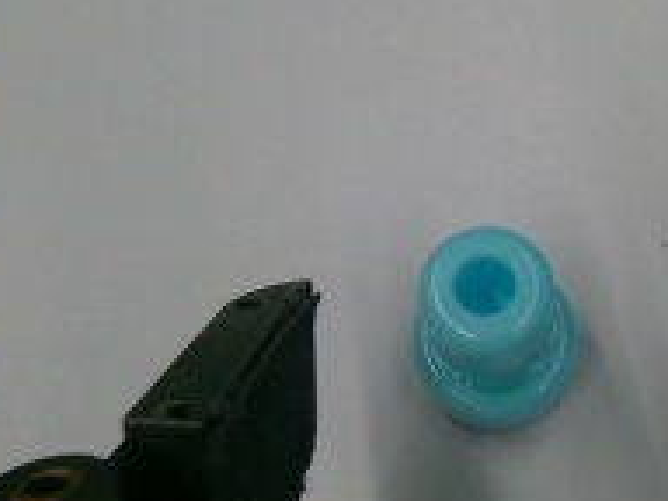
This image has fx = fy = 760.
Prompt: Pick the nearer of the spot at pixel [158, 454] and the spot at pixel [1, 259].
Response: The spot at pixel [158, 454].

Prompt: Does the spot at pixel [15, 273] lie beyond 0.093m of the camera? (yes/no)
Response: Yes.

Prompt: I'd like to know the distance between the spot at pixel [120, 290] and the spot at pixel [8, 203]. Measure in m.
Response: 0.032m.

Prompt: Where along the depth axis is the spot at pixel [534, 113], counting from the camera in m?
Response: 0.143m.

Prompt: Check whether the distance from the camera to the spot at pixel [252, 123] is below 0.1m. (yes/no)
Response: No.

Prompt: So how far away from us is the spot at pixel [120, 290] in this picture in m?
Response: 0.149m.

